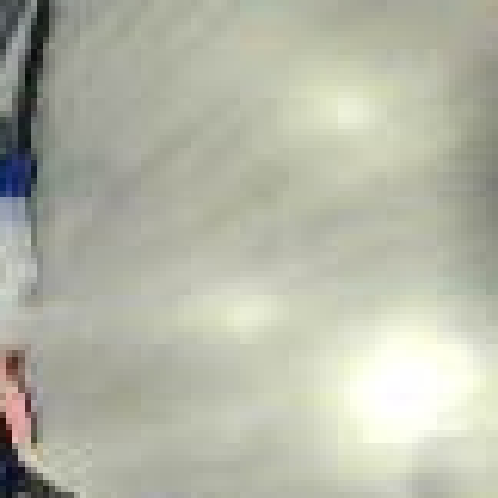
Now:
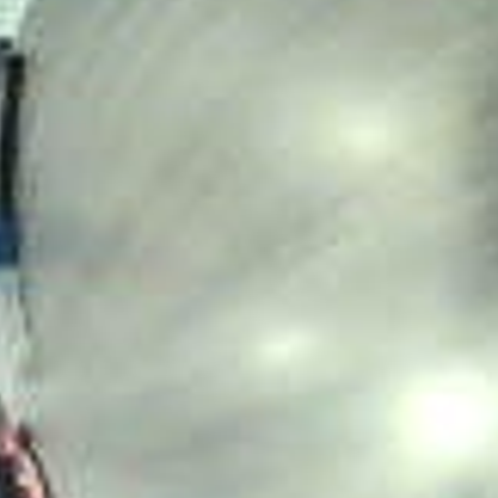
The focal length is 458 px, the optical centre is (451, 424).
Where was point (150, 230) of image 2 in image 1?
[191, 154]
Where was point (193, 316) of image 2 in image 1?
[226, 221]
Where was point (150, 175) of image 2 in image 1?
[196, 111]
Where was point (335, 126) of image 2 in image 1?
[362, 85]
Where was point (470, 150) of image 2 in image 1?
[454, 108]
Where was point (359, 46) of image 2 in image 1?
[385, 33]
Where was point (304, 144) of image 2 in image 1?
[337, 96]
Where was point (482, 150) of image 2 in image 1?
[462, 109]
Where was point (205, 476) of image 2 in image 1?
[218, 355]
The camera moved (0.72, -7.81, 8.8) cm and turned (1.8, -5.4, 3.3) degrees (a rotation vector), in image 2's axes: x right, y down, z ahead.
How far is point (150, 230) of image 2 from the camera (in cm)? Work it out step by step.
Same point in image 1: (191, 154)
Lens distortion: too large to triangulate
Estimated depth ~ 28.8 cm
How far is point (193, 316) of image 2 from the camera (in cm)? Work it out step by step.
Same point in image 1: (226, 221)
Lens distortion: too large to triangulate
Estimated depth ~ 27.8 cm
